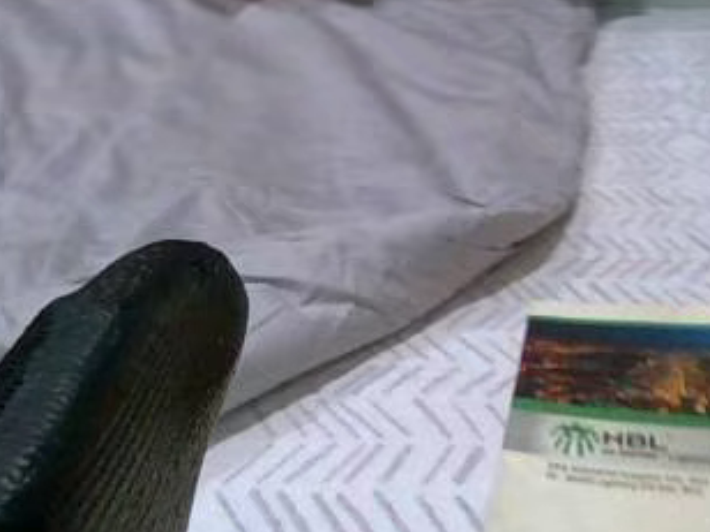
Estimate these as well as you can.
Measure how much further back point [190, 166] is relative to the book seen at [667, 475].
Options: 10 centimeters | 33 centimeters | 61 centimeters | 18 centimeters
33 centimeters
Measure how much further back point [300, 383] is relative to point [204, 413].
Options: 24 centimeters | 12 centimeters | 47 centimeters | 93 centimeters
47 centimeters
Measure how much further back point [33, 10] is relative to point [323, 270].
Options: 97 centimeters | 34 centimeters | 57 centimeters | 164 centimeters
57 centimeters
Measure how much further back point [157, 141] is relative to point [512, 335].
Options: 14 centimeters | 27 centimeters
27 centimeters
